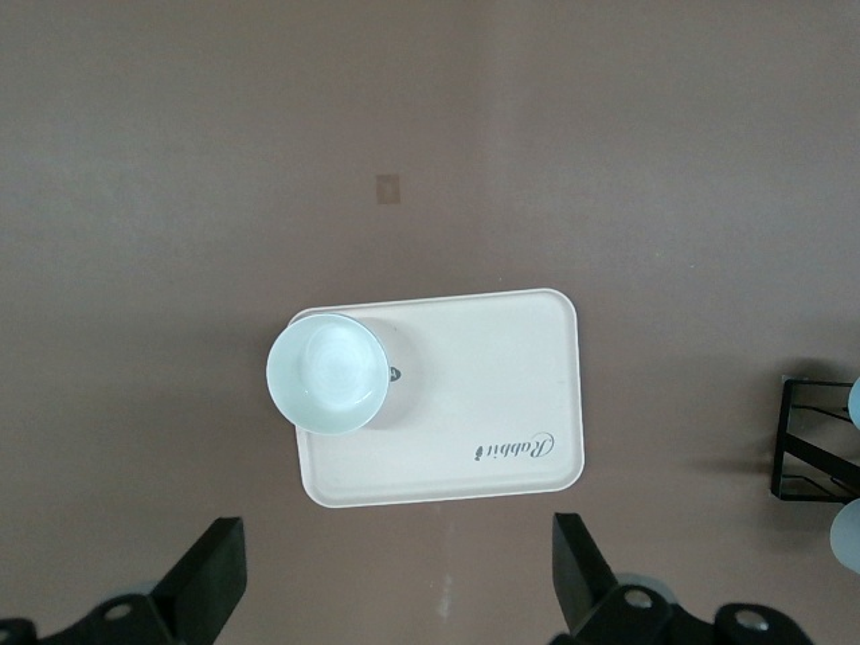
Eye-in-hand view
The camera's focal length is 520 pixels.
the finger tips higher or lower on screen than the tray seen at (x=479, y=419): lower
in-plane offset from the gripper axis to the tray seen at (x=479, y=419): right 0.058 metres / down 0.071 metres
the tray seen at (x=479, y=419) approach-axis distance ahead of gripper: 0.393 metres
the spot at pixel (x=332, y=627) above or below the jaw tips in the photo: below
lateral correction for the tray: right
